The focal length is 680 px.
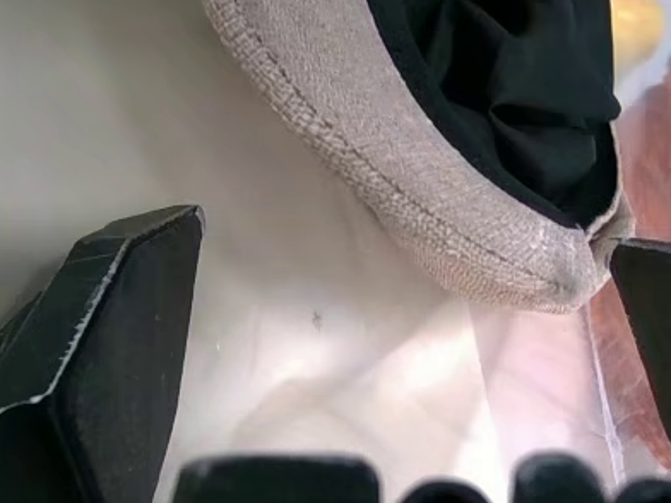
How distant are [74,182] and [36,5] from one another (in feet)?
0.081

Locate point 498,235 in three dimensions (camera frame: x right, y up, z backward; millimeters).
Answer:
(28, 3, -114)

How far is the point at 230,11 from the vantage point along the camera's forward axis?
8.4 cm

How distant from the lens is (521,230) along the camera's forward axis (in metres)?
0.117

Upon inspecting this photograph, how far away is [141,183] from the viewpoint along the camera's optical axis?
10.6 cm

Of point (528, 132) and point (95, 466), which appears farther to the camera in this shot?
point (528, 132)

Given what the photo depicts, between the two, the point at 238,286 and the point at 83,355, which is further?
the point at 238,286

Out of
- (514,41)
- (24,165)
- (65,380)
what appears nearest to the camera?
(65,380)

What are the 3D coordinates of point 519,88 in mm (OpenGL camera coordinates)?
(41, 36, -146)

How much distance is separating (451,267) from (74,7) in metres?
0.070

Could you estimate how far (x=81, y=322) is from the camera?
0.215 feet

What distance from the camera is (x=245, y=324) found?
0.123 m

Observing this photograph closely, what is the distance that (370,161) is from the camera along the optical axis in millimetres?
100

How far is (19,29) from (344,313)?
0.083 metres

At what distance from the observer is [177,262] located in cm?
8.8

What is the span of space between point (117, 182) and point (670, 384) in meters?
0.083

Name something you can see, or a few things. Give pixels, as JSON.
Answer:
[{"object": "round beige-and-black fabric cap", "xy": [423, 52]}]

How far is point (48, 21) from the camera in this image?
94mm
